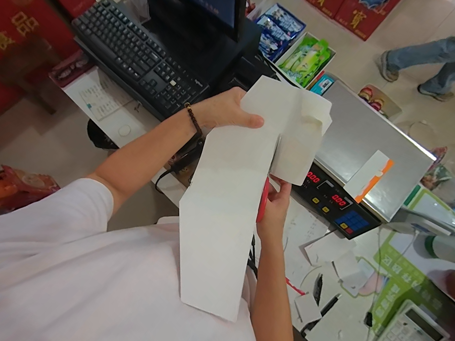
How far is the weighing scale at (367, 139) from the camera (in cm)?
55.8
